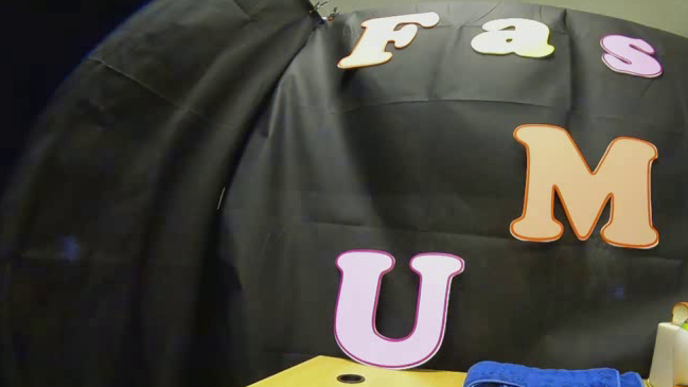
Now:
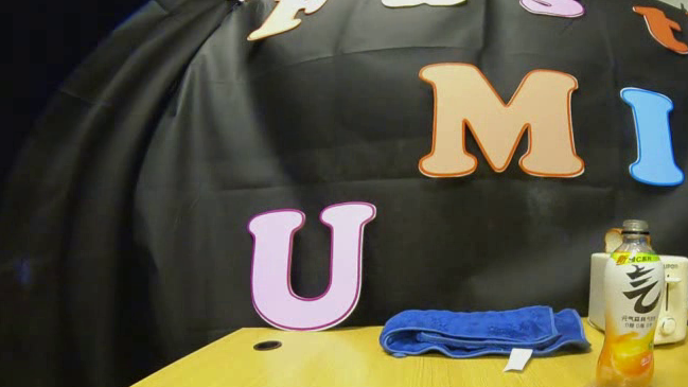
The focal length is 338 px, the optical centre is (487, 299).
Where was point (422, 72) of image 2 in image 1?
[516, 132]
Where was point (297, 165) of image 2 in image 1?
[389, 209]
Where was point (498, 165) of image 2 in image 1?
[582, 234]
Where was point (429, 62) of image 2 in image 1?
[522, 120]
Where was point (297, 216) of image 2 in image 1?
[387, 259]
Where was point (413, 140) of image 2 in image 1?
[505, 200]
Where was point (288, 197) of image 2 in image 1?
[379, 239]
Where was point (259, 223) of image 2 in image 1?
[348, 260]
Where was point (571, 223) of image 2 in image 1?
[643, 292]
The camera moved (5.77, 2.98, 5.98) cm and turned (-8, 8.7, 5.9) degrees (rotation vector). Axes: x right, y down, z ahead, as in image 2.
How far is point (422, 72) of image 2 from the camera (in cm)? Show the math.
In image 1: (516, 132)
Lens distortion: too large to triangulate
Depth by eye ~ 56.1 cm
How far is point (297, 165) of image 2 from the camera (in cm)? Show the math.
In image 1: (389, 209)
Lens distortion: too large to triangulate
Depth by eye ~ 62.8 cm
